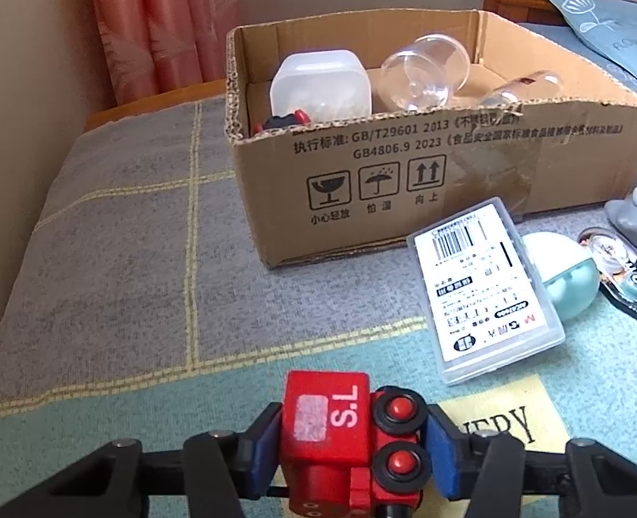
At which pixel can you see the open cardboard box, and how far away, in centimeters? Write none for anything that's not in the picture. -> 420,176, 21.0 centimetres
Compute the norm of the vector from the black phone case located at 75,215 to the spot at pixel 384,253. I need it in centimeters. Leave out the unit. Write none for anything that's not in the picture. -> none
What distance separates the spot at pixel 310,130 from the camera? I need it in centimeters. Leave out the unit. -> 18.0
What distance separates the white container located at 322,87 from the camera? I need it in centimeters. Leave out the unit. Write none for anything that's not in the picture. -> 27.3
